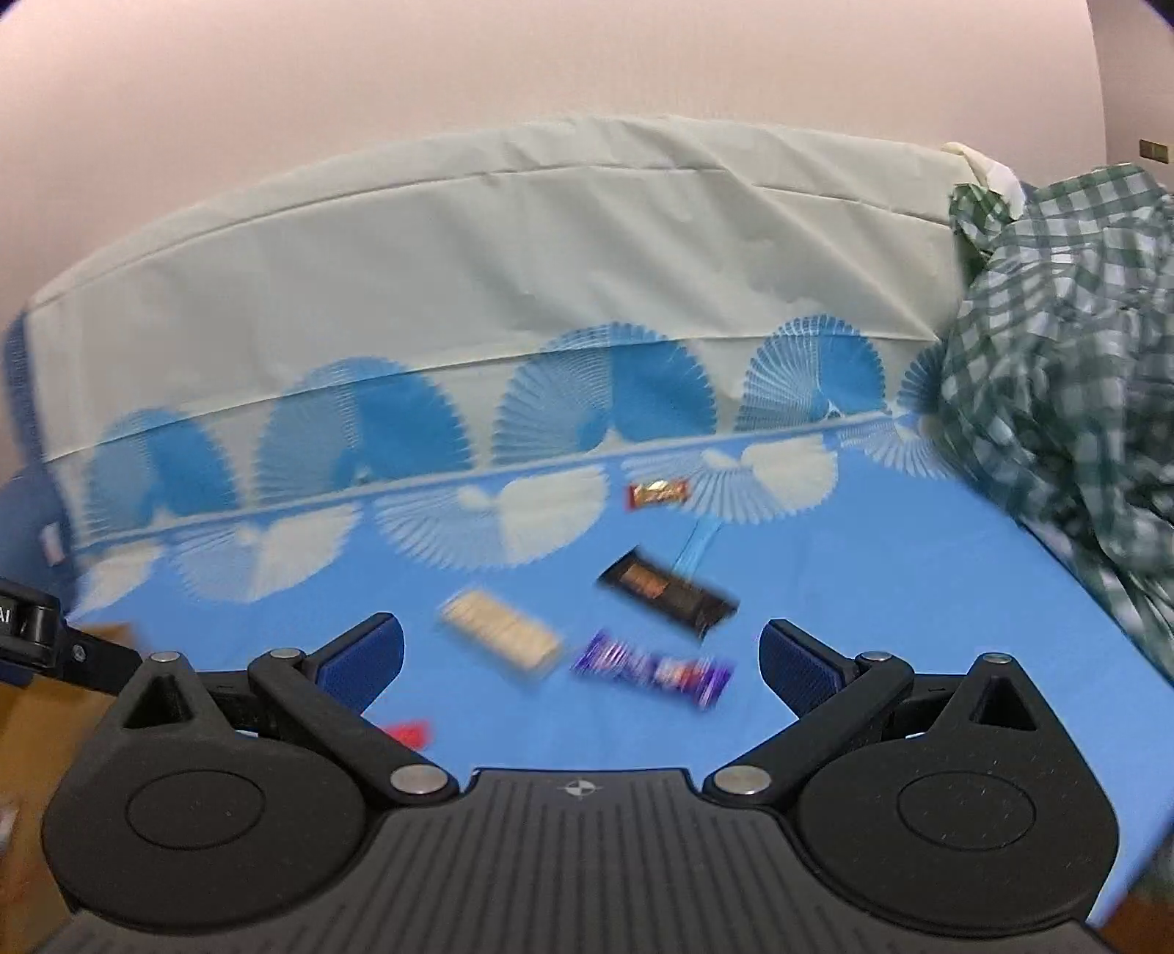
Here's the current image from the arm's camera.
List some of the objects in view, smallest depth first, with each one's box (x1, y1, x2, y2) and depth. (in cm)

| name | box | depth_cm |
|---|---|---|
| purple candy bar | [572, 631, 732, 709] | 37.6 |
| beige snack bar | [440, 590, 562, 672] | 41.6 |
| dark brown chocolate bar | [599, 549, 737, 638] | 45.1 |
| light blue strip | [672, 515, 723, 578] | 53.7 |

